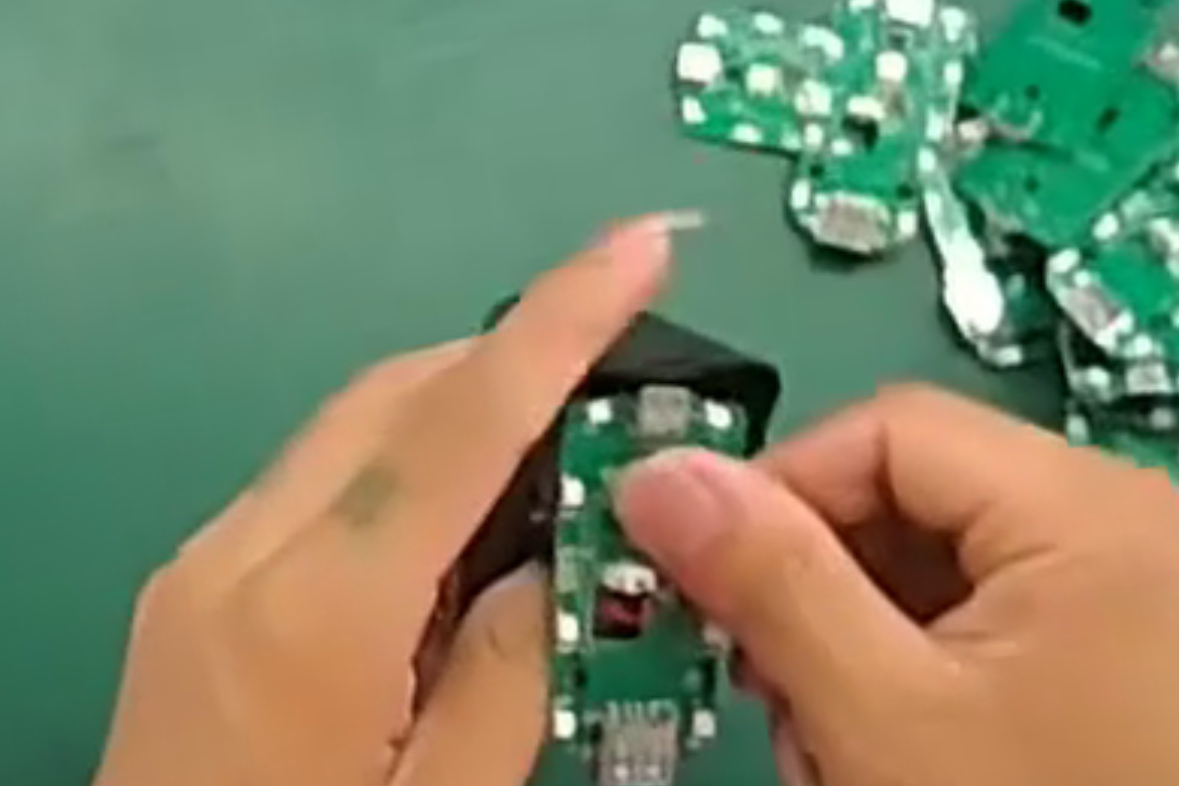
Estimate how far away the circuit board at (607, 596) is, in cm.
33.9
